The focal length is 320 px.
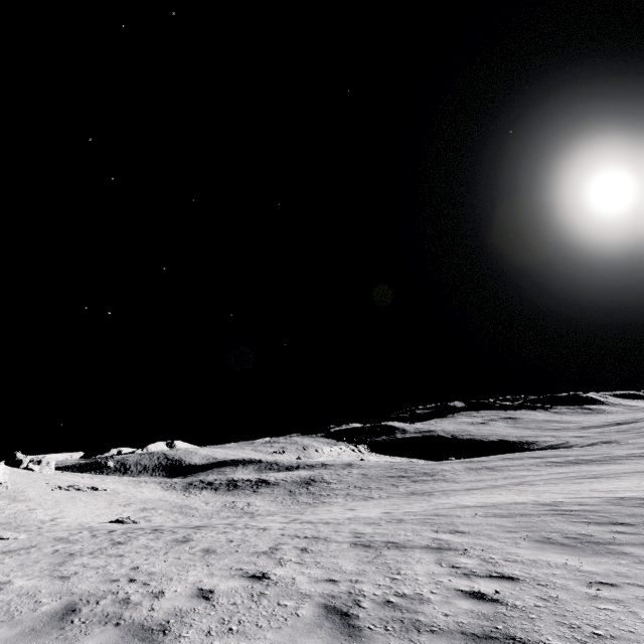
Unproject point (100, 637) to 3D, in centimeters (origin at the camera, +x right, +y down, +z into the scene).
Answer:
(-277, 393, 402)

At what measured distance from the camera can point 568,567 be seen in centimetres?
562

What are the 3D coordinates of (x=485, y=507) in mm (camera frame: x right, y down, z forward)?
(6848, 7775, 13484)

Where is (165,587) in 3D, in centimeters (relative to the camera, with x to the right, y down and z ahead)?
(-269, 455, 553)

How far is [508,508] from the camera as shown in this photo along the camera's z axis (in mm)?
12492

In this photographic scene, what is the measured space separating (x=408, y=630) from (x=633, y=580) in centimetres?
392

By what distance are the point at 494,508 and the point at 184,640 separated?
12969mm

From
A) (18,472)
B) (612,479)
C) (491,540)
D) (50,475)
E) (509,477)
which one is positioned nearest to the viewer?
(491,540)

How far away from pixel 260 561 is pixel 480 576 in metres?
4.40

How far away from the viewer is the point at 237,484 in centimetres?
5666

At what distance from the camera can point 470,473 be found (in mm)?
48469

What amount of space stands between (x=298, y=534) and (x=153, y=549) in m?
4.13

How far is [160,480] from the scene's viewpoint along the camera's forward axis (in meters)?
64.0

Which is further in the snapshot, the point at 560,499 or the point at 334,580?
the point at 560,499

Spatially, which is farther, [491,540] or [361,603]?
[491,540]

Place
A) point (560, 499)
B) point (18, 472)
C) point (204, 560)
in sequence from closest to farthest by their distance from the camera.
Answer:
point (204, 560)
point (560, 499)
point (18, 472)

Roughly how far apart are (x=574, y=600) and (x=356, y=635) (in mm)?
2972

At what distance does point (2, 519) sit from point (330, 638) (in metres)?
30.9

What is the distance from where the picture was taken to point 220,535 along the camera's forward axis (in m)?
10.9

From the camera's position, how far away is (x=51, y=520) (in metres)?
23.9

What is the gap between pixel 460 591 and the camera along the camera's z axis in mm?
4684

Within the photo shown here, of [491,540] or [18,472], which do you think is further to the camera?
[18,472]

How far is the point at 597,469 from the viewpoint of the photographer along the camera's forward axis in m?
38.4
